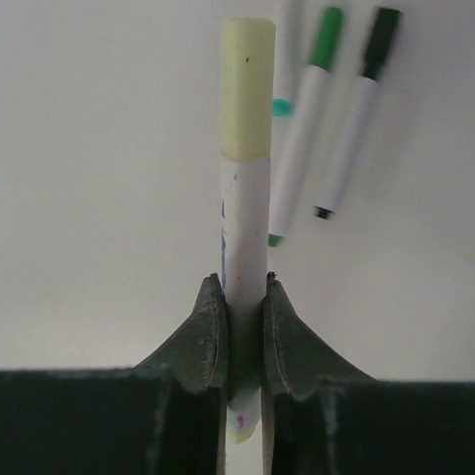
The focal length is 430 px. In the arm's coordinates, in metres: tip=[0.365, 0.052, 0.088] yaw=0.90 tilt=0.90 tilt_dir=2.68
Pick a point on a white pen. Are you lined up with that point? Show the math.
White pen: pixel (390, 20)
Spot straight below the gripper: (286, 266)
Error right in the picture ~ 0.052 m
Error up in the picture ~ 0.118 m
Picture right, in the arm's axes = (cos(yaw), sin(yaw)) = (cos(0.90), sin(0.90)) = (0.622, 0.783)
Picture up, in the arm's axes = (-sin(yaw), cos(yaw)) = (-0.783, 0.622)
Move = error right * picture right + error up * picture up = 0.052 * (0.622, 0.783) + 0.118 * (-0.783, 0.622) = (-0.060, 0.114) m
Target = tip + move = (0.365, 0.052) + (-0.060, 0.114) = (0.305, 0.166) m
Length of the move = sqrt((-0.060)**2 + 0.114**2) = 0.129 m
Lined up (within 0.02 m)? 0.129 >= 0.02, so no
